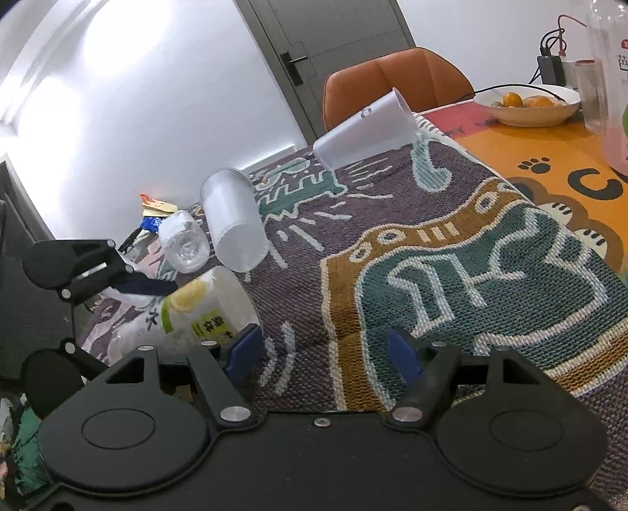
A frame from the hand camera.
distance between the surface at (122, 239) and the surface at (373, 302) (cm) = 256.8
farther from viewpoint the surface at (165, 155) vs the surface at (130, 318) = surface at (165, 155)
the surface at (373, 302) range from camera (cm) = 19.1
